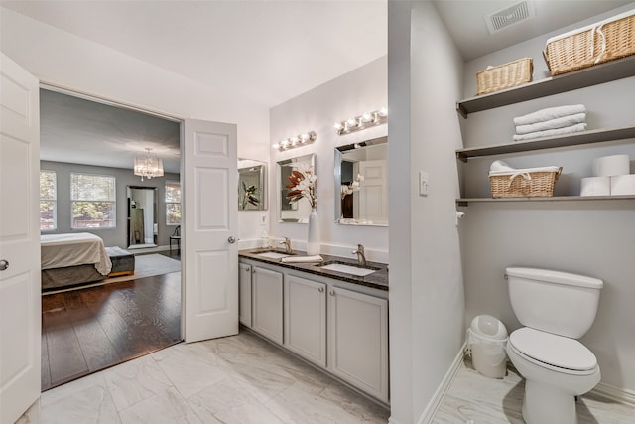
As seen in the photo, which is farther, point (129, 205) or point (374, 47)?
point (129, 205)

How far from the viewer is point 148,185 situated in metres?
7.50

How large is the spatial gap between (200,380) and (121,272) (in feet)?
13.1

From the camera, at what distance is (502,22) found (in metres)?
1.70

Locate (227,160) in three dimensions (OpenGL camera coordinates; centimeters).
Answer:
(-91, 52, -265)

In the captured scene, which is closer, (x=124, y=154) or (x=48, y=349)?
(x=48, y=349)

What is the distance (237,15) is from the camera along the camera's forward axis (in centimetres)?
178

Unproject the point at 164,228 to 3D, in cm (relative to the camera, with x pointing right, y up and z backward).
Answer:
(-458, -50, -782)

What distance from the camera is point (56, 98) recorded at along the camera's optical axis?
299cm

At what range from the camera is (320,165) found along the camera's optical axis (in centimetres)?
268

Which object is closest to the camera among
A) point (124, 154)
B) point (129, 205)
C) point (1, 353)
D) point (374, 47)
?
point (1, 353)

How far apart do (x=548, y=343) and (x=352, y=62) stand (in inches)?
96.3

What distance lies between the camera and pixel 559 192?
1.80 meters

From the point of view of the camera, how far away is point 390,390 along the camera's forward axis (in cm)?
147

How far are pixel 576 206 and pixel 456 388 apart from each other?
1458 mm

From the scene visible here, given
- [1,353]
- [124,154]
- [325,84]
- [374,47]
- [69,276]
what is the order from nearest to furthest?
[1,353], [374,47], [325,84], [69,276], [124,154]

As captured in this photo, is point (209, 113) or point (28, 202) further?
point (209, 113)

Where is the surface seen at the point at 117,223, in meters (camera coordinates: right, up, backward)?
(-5.36, -0.32, -7.01)

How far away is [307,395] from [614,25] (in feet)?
9.11

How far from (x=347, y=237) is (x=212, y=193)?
54.7 inches

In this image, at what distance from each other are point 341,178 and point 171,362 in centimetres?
213

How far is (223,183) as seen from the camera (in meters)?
2.63

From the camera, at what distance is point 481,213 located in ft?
6.91
